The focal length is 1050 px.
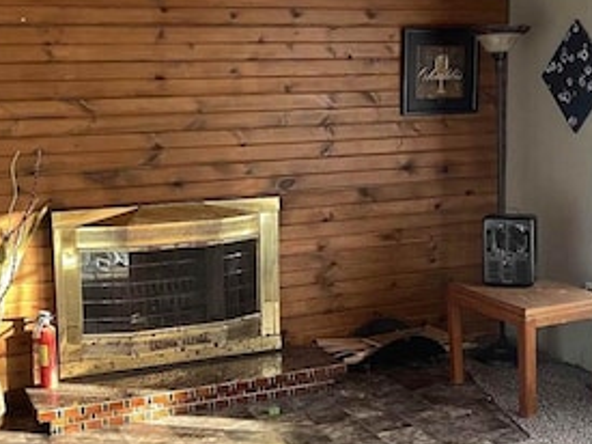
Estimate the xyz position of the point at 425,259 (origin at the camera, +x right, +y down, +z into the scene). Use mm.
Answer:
(702, 204, 5695)

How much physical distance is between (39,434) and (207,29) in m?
1.98

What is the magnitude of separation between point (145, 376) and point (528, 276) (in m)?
1.84

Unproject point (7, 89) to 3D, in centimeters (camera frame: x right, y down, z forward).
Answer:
(-126, -58, 466)

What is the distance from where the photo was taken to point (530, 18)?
5421mm

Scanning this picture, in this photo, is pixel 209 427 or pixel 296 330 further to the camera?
pixel 296 330

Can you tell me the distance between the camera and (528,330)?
4.51 metres

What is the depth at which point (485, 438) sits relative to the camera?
4.37 metres

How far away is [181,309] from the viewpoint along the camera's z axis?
507 centimetres

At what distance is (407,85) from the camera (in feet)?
17.9

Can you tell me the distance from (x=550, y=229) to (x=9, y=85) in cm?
277

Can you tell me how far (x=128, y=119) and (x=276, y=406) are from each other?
1.48m

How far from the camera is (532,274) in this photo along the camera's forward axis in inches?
192

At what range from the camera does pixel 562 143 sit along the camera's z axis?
5.28m

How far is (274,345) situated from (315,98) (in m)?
1.26

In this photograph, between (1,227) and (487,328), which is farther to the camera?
(487,328)

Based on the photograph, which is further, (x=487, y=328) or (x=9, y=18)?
(x=487, y=328)

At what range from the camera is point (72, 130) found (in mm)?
4793

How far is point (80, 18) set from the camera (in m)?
4.73

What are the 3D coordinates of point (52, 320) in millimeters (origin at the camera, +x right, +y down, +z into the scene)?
(-1100, 443, 4854)

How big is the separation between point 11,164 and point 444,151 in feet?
7.41
